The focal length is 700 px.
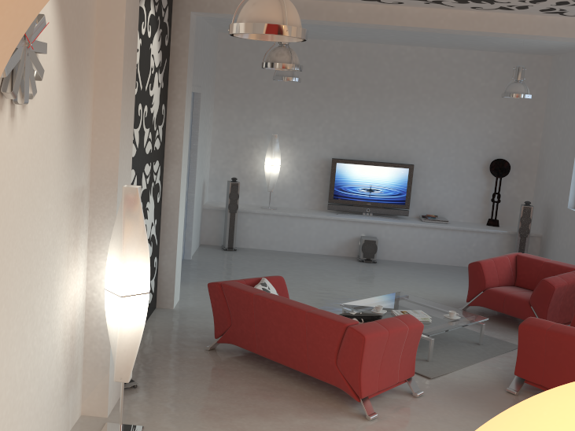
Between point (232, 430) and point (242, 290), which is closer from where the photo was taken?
point (232, 430)

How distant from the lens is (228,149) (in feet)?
39.1

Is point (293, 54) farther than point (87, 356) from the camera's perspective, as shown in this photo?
Yes

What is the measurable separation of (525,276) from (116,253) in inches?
232

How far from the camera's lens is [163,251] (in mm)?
7806

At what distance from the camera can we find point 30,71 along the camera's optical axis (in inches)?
136

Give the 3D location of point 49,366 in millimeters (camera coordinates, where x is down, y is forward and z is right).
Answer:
(951, 4318, -1496)

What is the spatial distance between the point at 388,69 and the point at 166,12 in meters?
5.45

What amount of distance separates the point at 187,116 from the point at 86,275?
321cm

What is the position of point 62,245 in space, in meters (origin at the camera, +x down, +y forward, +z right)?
(0.19, 4.38, -1.43)

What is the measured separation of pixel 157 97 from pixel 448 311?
3.78 m

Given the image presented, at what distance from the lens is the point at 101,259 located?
496 cm

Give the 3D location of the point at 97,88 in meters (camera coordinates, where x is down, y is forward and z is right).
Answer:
(-0.88, 4.77, -1.32)

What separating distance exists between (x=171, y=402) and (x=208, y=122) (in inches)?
258

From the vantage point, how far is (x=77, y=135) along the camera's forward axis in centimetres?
450

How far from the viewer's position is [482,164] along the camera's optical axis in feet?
39.0

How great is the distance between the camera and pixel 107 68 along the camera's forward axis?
4.75 meters

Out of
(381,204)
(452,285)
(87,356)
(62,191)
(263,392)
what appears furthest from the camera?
(381,204)

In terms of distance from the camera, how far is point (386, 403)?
589cm

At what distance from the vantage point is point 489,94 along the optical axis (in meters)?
11.7

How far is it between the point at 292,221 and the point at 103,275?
6.67m

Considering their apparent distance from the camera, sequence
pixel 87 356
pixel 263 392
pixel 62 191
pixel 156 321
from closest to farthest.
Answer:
pixel 62 191 → pixel 87 356 → pixel 263 392 → pixel 156 321

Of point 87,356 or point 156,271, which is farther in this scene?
point 156,271
